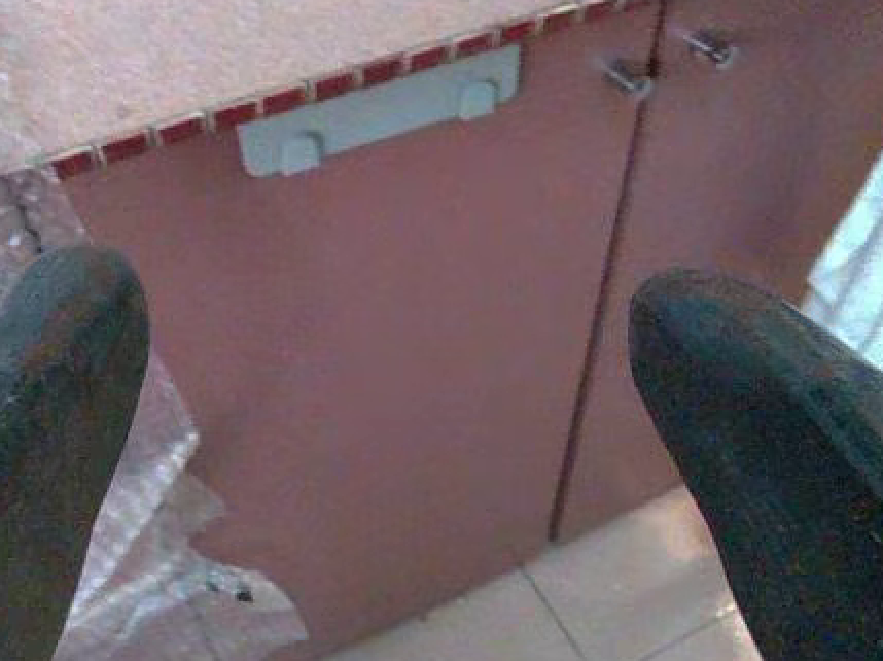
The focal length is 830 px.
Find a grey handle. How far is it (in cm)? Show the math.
Pixel: (379, 124)
Edge pixels: (240, 158), (520, 72)
Size in pixels = √((520 − 240)² + (158 − 72)²) = 293 px
Physical size ≈ 14.9 cm
Depth = focal length × physical size / size in pixels = 830 × 14.9 / 293 = 42.2 cm
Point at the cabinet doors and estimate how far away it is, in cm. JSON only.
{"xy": [400, 342], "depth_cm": 53.4}
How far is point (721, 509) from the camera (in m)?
0.085
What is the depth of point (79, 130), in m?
0.289
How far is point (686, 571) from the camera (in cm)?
86.8
